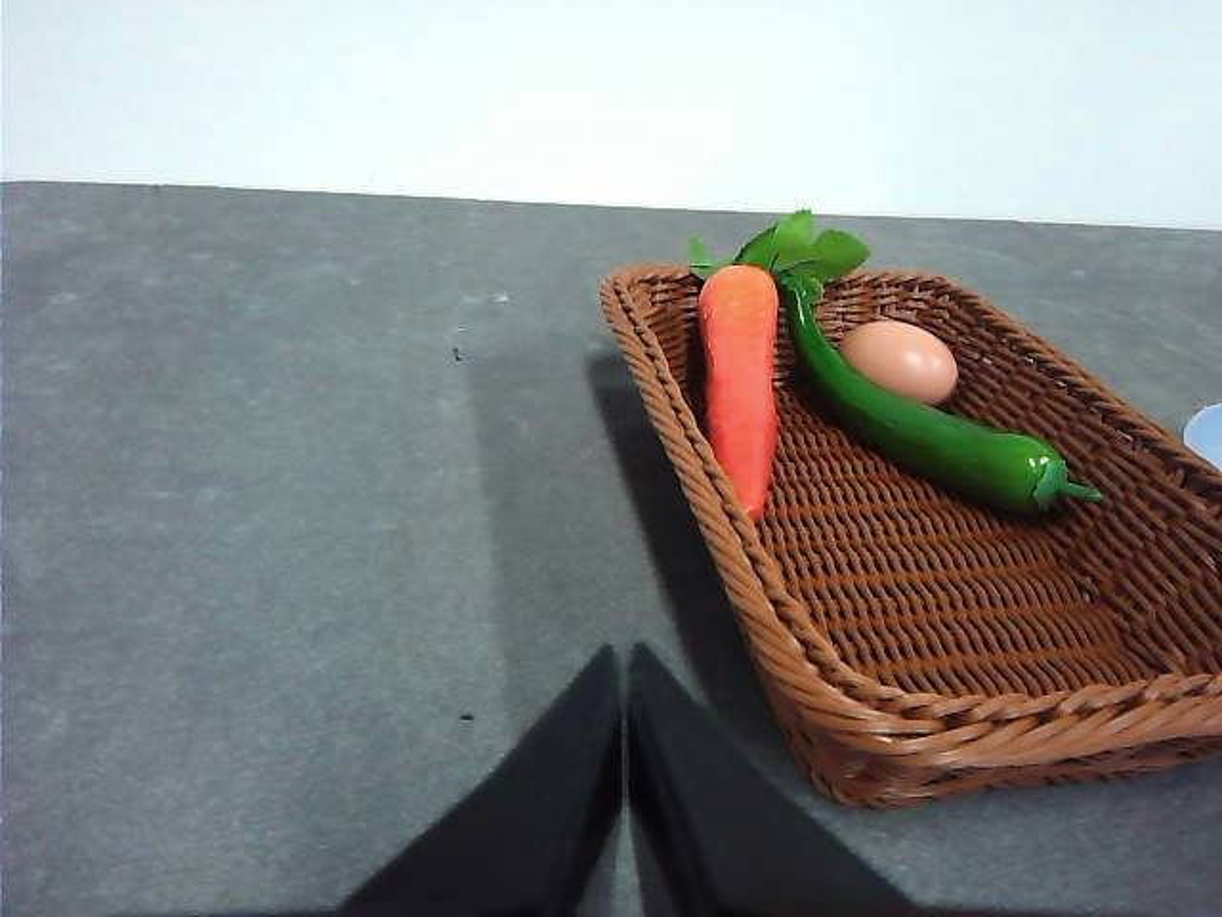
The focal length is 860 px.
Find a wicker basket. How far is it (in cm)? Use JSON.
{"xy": [898, 593], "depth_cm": 32.2}
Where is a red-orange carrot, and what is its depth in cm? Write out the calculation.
Position in the image: (741, 381)
Endpoints: (705, 393), (776, 393)
Apparent size = 776 − 705 = 71 px
Actual size ≈ 3.0 cm
Distance = focal length × actual size ÷ apparent size = 860 × 3.0 ÷ 71 = 36.3 cm
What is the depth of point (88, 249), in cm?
55.3
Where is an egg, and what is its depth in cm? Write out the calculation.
Position in the image: (898, 360)
Endpoints: (850, 332), (954, 384)
Apparent size = √((954 − 850)² + (384 − 332)²) = 116 px
Actual size ≈ 5.6 cm
Distance = focal length × actual size ÷ apparent size = 860 × 5.6 ÷ 116 = 41.5 cm
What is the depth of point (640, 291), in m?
0.418
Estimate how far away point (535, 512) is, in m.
0.360
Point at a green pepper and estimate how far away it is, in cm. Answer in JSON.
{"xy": [917, 430], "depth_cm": 37.8}
